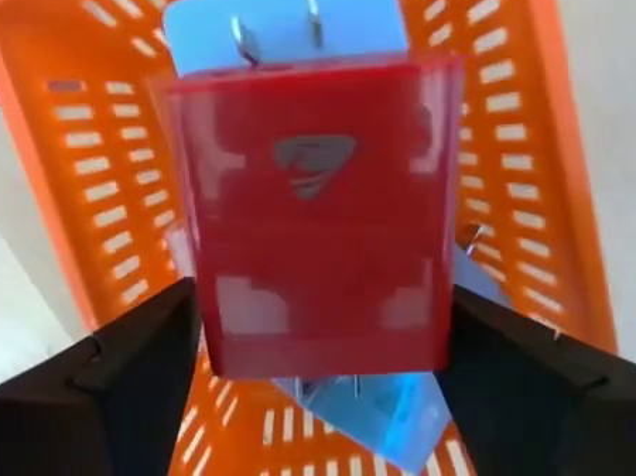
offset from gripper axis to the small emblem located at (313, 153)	Left 0.4 centimetres / up 4.0 centimetres.
